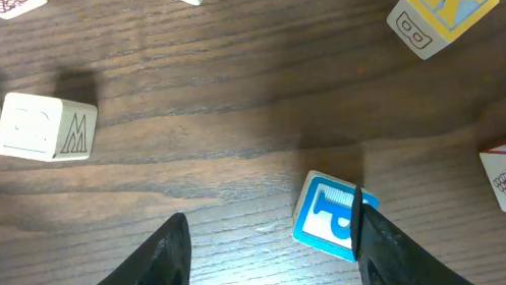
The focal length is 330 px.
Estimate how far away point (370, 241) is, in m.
0.085
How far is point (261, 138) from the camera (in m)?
0.176
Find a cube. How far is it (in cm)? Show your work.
Location: (47, 128)
Edge pixels: (42, 159), (51, 98)
Apparent size = sqrt((51 - 42)^2 + (159 - 98)^2) = 62 px
Real size ≈ 2.9 cm
Depth = focal length * real size / apparent size = 330 * 2.9 / 62 = 15.4 cm
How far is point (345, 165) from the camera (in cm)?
17.1
